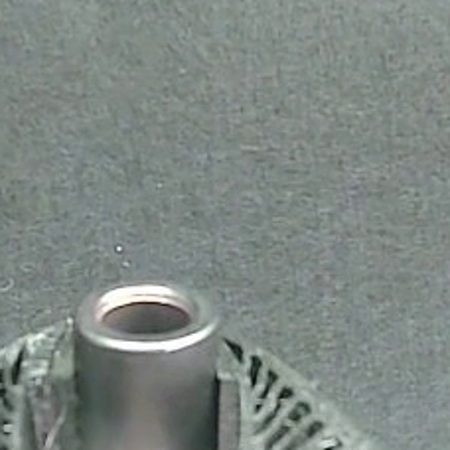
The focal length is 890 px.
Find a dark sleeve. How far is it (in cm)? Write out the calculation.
Position in the image: (147, 445)
Endpoints: (75, 431), (217, 434)
Apparent size = √((217 - 75)² + (434 - 431)²) = 142 px
Actual size ≈ 2.0 cm
Depth = focal length × actual size / apparent size = 890 × 2.0 / 142 = 12.5 cm
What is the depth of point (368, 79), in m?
0.28
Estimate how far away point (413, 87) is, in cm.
27.9
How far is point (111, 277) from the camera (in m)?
0.24
